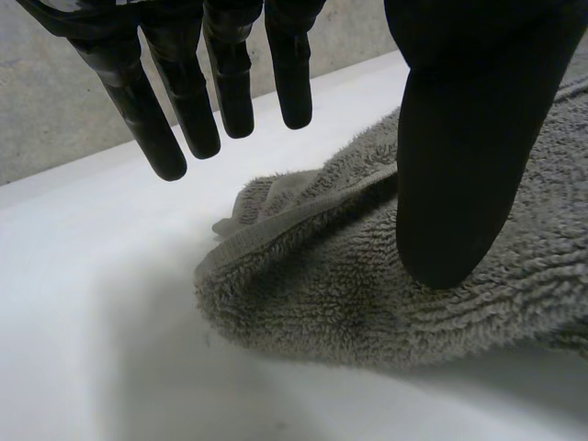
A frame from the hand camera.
Along the optical axis, the spot at [3, 332] is offset behind the spot at [21, 405] by 46 mm.
The vector from the spot at [118, 350] to the spot at [21, 405] has a length of 37 mm.
Of the spot at [396, 60] and the spot at [5, 231], the more remote from the camera is the spot at [396, 60].
The depth at the spot at [37, 115] is 501 mm.
The range from the camera to the spot at [118, 350] is 154 mm.
The distance between the camera and the spot at [40, 398] comes out to 139 mm.
The actual distance between the spot at [37, 115] and the spot at [5, 231] is close to 259 mm.
